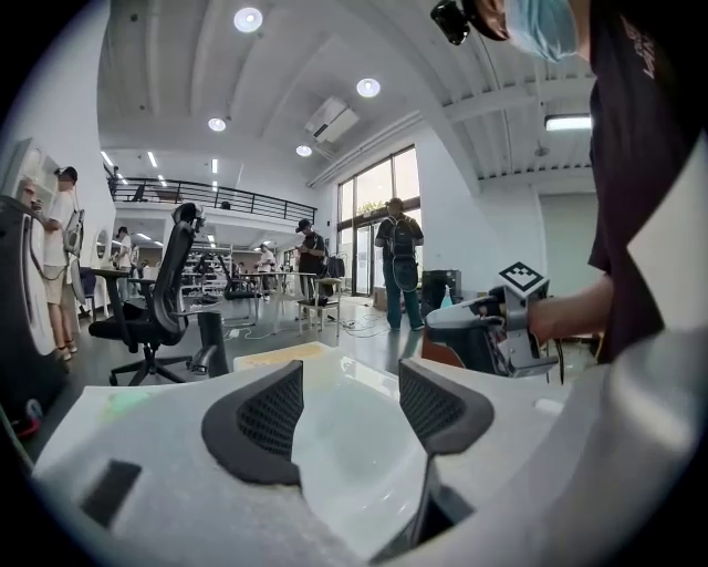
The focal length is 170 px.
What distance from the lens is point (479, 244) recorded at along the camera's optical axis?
273.4 centimetres

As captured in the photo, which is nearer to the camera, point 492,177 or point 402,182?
point 492,177

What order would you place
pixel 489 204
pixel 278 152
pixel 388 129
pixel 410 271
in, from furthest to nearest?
pixel 278 152, pixel 388 129, pixel 489 204, pixel 410 271

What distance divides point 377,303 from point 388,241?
6.273 feet

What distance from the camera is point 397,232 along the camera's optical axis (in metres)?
2.120

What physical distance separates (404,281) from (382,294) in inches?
61.51

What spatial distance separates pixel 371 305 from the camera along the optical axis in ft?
13.315

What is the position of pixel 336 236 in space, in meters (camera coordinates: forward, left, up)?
(6.183, 0.642, 1.644)

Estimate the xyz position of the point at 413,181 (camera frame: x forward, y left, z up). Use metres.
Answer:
(3.997, -1.608, 2.676)

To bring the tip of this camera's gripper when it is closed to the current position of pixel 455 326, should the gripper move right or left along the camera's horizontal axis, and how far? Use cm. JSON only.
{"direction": "right", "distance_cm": 13.5}

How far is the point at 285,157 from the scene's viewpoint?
5.392m

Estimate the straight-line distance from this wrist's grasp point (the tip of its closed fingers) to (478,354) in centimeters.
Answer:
21.0

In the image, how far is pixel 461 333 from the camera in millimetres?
218

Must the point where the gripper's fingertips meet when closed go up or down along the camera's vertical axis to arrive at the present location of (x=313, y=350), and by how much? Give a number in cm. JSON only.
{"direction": "down", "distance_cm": 12.2}

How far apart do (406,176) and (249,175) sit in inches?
211.13

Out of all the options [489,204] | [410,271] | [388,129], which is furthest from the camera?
[388,129]

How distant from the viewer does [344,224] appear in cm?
595.8

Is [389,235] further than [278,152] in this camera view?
No

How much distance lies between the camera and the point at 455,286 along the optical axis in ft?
8.162

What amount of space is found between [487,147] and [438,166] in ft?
5.460

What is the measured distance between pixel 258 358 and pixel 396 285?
2.097 m

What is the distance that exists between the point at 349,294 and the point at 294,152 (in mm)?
5721

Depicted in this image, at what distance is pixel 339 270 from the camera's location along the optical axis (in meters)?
5.650

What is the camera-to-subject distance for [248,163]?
4666mm

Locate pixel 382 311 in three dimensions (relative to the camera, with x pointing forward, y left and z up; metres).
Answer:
(3.386, -0.588, -0.664)

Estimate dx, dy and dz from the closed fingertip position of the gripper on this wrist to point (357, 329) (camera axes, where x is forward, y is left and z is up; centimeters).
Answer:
(213.0, -4.8, -63.3)

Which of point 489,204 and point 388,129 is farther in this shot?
point 388,129
